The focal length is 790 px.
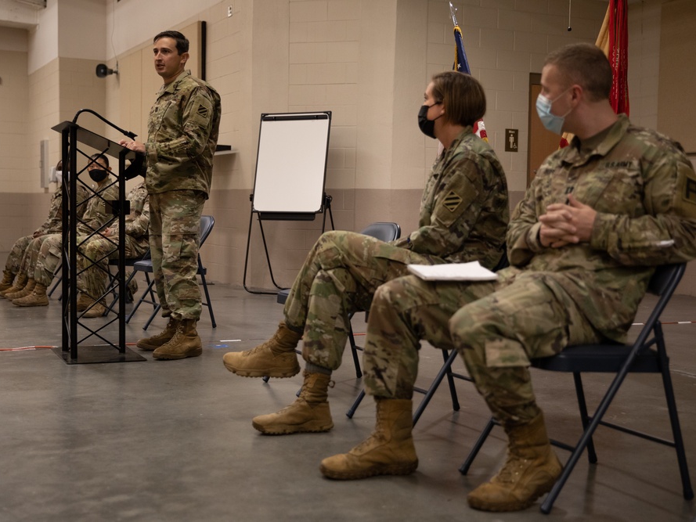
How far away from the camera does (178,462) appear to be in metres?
2.35

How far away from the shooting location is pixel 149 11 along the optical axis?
989cm

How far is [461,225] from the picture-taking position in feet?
8.26

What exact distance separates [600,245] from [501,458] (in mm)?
810

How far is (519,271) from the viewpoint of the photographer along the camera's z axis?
2.27 metres

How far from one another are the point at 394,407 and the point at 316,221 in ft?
17.0

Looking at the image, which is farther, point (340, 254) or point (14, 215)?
point (14, 215)

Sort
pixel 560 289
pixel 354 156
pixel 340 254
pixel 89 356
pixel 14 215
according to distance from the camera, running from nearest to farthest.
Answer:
pixel 560 289 < pixel 340 254 < pixel 89 356 < pixel 354 156 < pixel 14 215

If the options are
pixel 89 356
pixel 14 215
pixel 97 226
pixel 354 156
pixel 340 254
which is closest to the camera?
pixel 340 254

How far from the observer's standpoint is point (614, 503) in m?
2.06

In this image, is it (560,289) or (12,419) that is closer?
(560,289)

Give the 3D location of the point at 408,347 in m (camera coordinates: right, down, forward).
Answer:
(0.17, 0.24, 2.20)

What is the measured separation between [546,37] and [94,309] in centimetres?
501

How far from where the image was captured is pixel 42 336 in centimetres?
462

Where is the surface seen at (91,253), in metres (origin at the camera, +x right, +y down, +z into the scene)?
(-1.72, -0.05, 5.33)

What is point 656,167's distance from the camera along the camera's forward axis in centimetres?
200

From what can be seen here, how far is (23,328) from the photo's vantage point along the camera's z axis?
4.94m

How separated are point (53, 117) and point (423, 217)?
33.8ft

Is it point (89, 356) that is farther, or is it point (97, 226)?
point (97, 226)

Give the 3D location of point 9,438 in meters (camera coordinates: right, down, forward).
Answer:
(-1.10, 0.58, 2.59)

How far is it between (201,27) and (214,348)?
16.7 feet

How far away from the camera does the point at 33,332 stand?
15.7ft

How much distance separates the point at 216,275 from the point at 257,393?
5.00 meters
